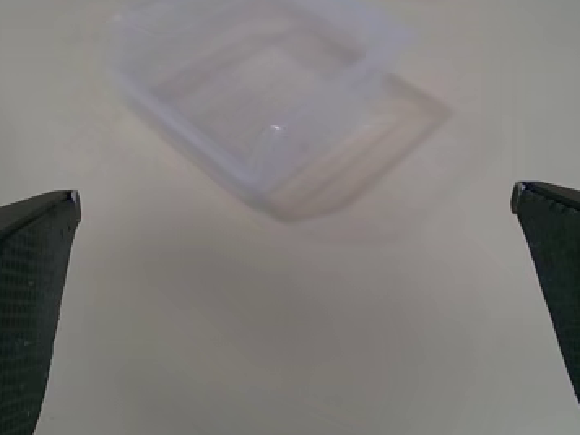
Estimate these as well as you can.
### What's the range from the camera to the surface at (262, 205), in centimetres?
28.1 cm

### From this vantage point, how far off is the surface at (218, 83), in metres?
0.323 m

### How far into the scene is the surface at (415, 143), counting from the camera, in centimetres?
31.6 cm

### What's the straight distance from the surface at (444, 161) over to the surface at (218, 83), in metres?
0.118 m

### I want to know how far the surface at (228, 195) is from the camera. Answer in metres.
0.282 m

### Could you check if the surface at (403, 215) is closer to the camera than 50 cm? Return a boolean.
True

